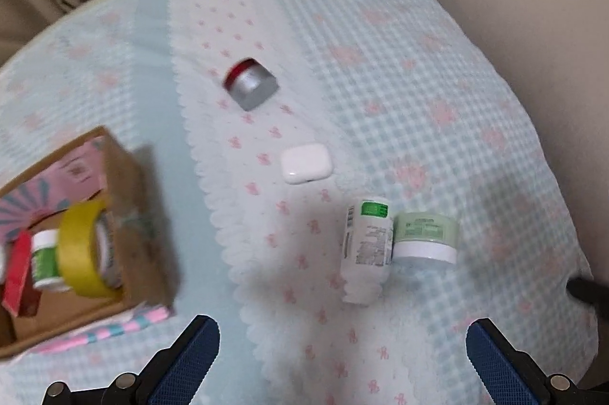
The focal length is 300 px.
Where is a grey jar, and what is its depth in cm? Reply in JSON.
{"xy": [250, 83], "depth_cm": 28.8}
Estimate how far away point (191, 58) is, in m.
0.315
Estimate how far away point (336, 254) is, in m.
0.304
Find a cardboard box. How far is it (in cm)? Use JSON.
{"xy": [143, 240], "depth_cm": 23.6}
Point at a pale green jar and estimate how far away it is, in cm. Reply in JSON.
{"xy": [425, 236], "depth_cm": 26.5}
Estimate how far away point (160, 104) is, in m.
0.296
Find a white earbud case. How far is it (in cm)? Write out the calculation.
Position in the image: (306, 164)
Endpoints: (282, 168), (331, 158)
Apparent size = sqrt((331 - 282)**2 + (168 - 158)**2) = 50 px
Actual size ~ 5.5 cm
Distance from the camera = focal length * actual size / apparent size = 300 * 5.5 / 50 = 33.0 cm
